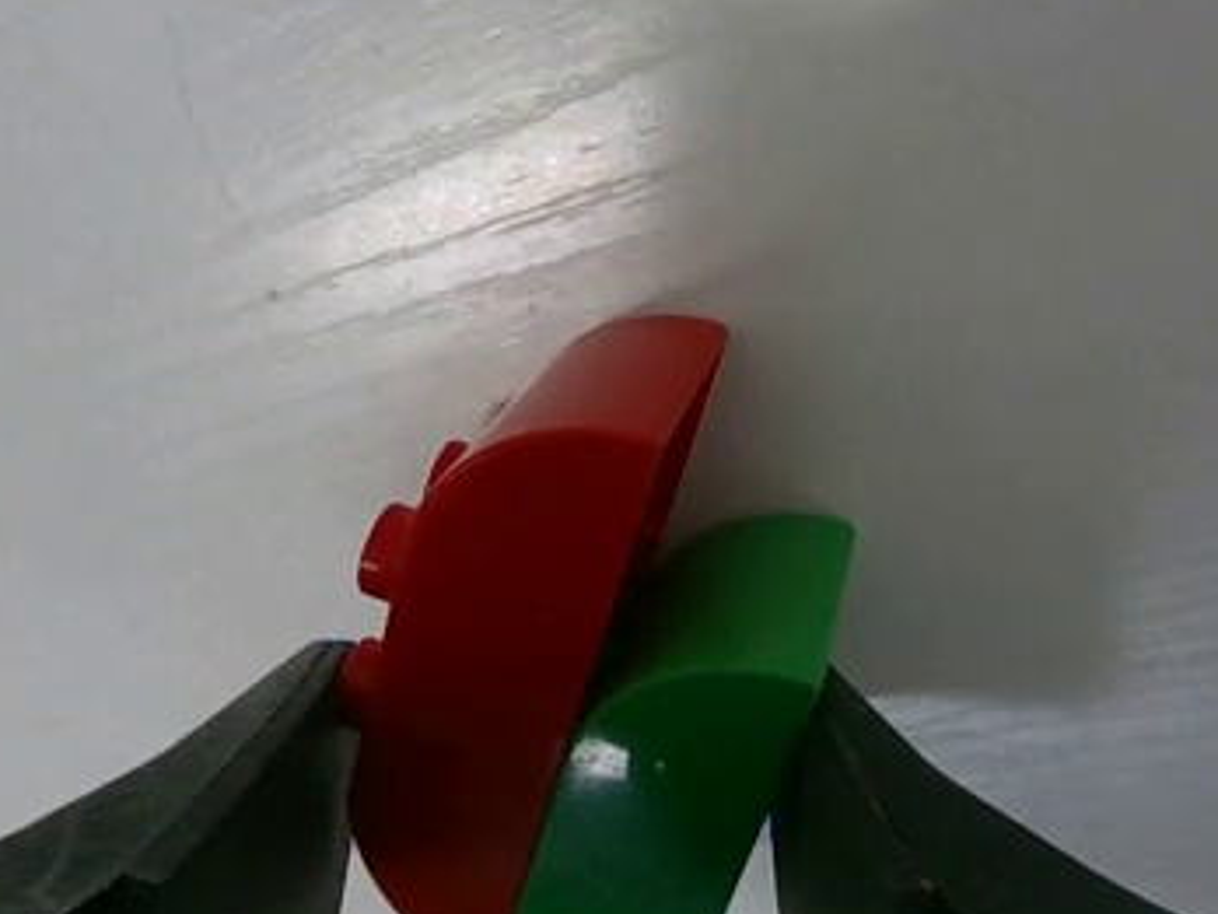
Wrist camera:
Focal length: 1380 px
A speaker who always confuses left and right asks for 'the left one' of the red lego at pixel (502, 576) and the green lego at pixel (712, 674) in this picture. Which do they actually want, the red lego at pixel (502, 576) or the green lego at pixel (712, 674)?

The green lego

If the image were flipped so that left becomes right, which side of the green lego at pixel (712, 674) would the red lego at pixel (502, 576) be on, right or left?

Right

